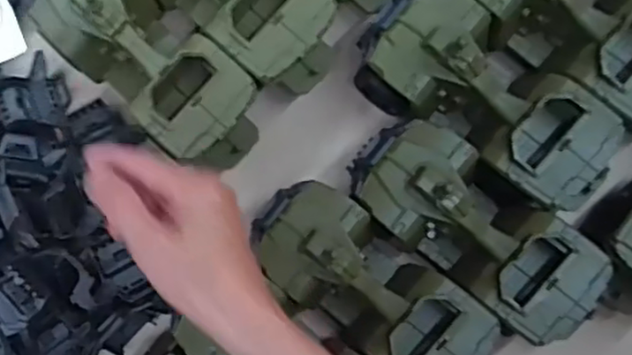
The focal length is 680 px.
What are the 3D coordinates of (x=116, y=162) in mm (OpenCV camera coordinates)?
(-114, -8, 376)

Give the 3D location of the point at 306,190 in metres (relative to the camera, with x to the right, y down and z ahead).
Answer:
(-0.009, 0.011, 0.487)

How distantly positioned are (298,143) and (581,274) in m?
0.223

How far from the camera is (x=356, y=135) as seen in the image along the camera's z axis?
556 millimetres

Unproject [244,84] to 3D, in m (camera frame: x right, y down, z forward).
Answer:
(-0.053, -0.063, 0.491)

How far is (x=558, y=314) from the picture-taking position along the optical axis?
47.5 cm

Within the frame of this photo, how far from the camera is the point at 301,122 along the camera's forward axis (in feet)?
1.835

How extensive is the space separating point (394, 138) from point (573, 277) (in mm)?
151

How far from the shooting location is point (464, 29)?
0.499 m

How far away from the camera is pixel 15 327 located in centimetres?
45.1

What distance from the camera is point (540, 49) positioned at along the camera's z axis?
54.7cm

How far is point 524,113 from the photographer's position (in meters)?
0.492

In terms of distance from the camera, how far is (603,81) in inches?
19.73

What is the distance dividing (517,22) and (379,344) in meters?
0.246

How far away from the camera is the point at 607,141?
49.8cm

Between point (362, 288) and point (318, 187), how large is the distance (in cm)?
7.7
